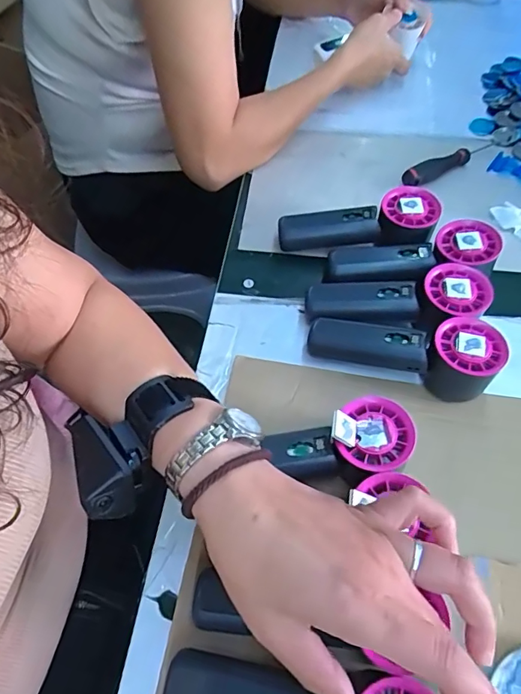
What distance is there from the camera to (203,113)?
0.503 metres

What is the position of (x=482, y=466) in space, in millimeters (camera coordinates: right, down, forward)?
(185, 99, 392)

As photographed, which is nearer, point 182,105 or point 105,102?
point 182,105

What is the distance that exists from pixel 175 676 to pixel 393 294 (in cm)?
33.1

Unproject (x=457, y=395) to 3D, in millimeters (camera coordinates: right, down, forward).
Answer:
(168, 42, 404)

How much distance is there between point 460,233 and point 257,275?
20.0 cm

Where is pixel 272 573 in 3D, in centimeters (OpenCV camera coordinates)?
(0.6, 11.1, 23.1)

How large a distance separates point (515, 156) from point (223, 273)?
39.3 centimetres

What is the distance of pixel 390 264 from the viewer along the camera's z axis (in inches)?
17.69

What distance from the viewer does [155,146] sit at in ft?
2.158

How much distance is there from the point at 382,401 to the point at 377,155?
372mm

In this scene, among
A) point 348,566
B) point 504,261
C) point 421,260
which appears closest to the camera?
point 348,566

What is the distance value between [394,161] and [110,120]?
1.235 feet

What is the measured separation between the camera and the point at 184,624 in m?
0.326

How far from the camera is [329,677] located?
0.240 m

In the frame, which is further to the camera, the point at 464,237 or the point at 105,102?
the point at 105,102

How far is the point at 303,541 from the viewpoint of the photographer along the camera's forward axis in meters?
0.232

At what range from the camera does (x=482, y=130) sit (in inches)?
23.88

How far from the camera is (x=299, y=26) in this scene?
0.765 m

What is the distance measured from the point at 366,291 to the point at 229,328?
5.22 inches

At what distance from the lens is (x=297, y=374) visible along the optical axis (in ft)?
1.387

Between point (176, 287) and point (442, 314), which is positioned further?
point (176, 287)

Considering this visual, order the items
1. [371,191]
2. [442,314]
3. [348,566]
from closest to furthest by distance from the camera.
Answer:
[348,566]
[442,314]
[371,191]
